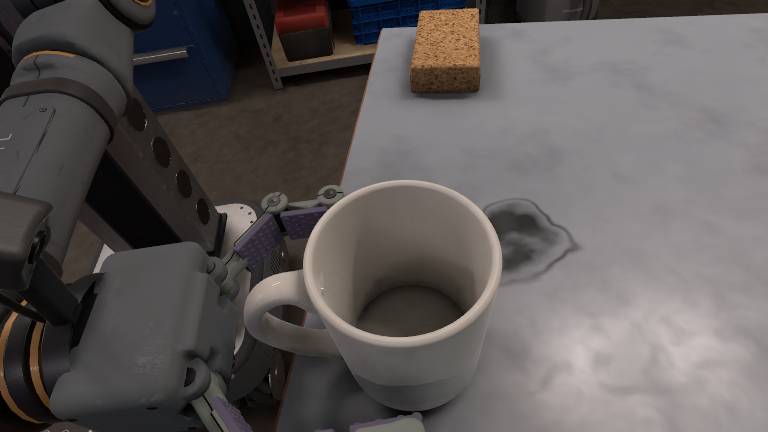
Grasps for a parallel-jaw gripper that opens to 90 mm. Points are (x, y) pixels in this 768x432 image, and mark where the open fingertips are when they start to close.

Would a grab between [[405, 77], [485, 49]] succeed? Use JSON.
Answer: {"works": true}

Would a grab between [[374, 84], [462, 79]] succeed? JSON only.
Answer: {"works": false, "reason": "finger_hits_object"}

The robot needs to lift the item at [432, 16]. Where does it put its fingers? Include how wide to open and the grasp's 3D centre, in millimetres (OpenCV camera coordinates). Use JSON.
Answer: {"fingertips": [[406, 58], [489, 55]], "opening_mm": 83, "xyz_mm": [64, -160, 414]}

